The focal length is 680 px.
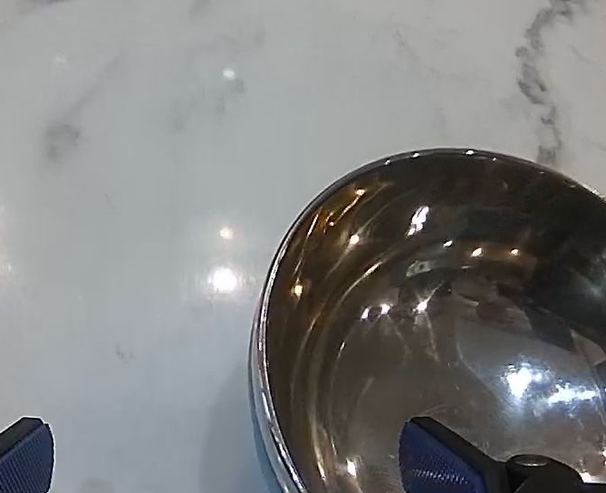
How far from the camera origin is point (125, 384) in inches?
7.87

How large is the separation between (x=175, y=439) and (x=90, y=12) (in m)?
0.22

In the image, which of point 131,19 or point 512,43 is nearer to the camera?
point 131,19

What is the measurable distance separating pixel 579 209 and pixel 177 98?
0.17 metres

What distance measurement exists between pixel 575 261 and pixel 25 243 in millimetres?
179

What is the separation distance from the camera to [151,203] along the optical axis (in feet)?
0.80

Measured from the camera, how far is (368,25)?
0.34 m

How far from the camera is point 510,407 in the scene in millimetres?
176

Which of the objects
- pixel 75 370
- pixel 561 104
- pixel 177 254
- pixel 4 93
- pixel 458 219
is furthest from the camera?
pixel 561 104

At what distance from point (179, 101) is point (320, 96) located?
6.3 cm

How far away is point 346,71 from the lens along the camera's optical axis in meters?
0.32

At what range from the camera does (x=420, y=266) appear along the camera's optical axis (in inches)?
6.96

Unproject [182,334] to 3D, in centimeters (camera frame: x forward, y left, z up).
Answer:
(21.4, 3.9, -2.8)

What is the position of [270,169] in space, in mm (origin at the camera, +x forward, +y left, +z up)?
(266, 13, 31)

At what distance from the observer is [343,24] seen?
0.34 meters

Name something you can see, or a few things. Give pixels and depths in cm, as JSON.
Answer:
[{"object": "bowl", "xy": [488, 336], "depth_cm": 18.1}]

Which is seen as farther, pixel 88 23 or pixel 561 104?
pixel 561 104

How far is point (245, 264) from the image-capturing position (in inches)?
9.30
